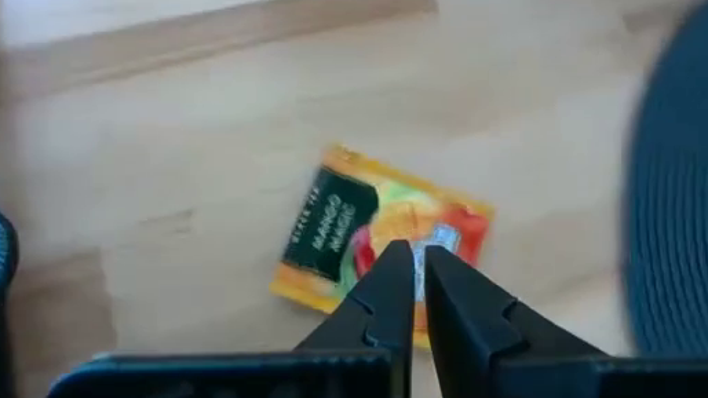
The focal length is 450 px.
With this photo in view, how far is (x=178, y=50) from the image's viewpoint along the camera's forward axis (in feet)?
0.650

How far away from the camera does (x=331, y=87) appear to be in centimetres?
19.9

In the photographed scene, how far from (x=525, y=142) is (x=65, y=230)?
195 mm

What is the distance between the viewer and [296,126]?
194mm

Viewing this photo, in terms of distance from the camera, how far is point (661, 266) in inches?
7.44

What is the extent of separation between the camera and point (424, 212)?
18.6 centimetres

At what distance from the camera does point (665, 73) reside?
0.688ft

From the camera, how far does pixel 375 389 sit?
36mm

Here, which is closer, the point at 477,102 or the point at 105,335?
the point at 105,335

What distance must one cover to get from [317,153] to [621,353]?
153 millimetres

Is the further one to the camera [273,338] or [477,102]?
[477,102]

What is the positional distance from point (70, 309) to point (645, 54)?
0.280 m

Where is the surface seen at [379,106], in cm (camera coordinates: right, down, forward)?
(1.2, -4.1, 19.8)

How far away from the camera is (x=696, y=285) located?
0.617ft

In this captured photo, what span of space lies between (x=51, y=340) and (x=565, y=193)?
0.703 feet

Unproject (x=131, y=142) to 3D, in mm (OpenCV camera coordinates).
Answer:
(-92, -23, 189)

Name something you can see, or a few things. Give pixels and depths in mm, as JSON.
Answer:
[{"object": "orange sachet", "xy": [367, 236], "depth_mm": 182}]
